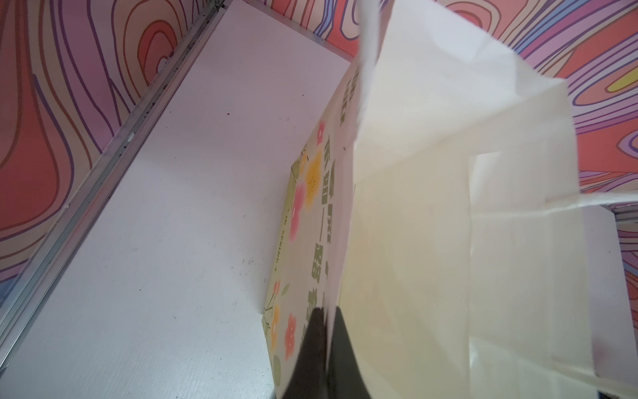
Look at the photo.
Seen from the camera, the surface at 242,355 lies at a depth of 11.5in.
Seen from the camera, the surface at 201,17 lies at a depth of 16.7in.
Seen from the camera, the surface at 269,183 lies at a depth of 14.1in.
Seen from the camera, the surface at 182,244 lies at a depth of 11.9in.
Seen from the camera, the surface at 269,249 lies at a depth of 13.1in.
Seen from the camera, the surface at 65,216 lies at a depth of 11.8in.
